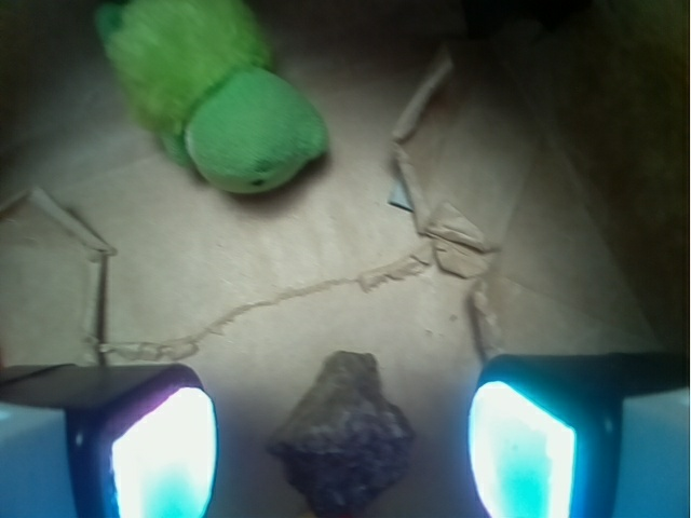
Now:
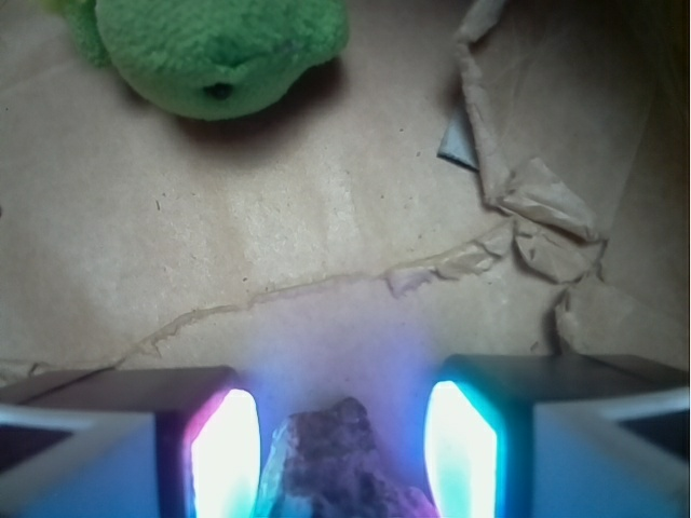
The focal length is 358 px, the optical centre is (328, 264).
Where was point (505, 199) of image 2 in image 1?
[429, 228]
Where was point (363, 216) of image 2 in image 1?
[343, 244]
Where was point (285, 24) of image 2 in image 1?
[292, 146]
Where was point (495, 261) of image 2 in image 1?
[425, 267]
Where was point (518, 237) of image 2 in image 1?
[438, 251]
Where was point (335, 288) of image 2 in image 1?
[328, 288]
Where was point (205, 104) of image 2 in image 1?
[248, 187]
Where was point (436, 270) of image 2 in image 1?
[389, 274]
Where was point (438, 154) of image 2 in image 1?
[389, 202]
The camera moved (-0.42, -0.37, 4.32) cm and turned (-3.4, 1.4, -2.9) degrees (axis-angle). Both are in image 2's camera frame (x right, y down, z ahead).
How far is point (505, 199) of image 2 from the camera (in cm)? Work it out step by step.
Match in image 1: (429, 228)
Lens distortion: small
Without the rotation = (429, 228) rotated by (3.4, -1.4, 2.9) degrees = (423, 212)
Disparity in x = 423 - 505 = -82 px
Pixels from centre = 423 - 328 = 95 px
Depth = (focal length · move right - pixels from centre · move ahead) / disparity = (358 · (-0.42) - 95 · 4.32) / (-82) = (-150.36 - 410.4) / (-82) = -560.76 / (-82) = 6.8 cm
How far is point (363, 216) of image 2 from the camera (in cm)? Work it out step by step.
Match in image 1: (343, 244)
Lens distortion: small
Without the rotation = (343, 244) rotated by (3.4, -1.4, 2.9) degrees = (336, 223)
Disparity in x = 336 - 363 = -27 px
Pixels from centre = 336 - 328 = 8 px
Depth = (focal length · move right - pixels from centre · move ahead) / disparity = (358 · (-0.42) - 8 · 4.32) / (-27) = (-150.36 - 34.56) / (-27) = -184.92 / (-27) = 6.8 cm
